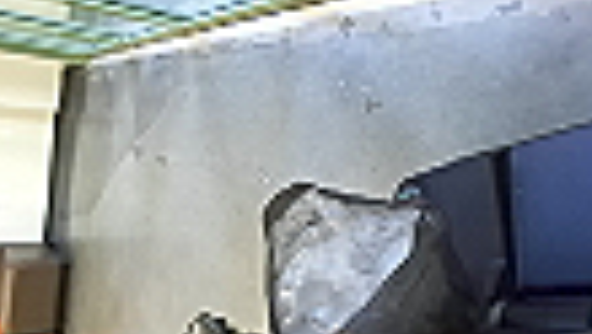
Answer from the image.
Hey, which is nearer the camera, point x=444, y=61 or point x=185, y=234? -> Point x=444, y=61 is nearer the lens.
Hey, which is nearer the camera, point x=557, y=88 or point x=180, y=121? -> Point x=557, y=88 is nearer the lens.
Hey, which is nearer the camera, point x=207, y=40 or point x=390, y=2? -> Point x=390, y=2 is nearer the lens.
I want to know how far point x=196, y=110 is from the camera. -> I'd say 2.23 m.
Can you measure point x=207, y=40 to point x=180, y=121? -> Close to 0.42 m.
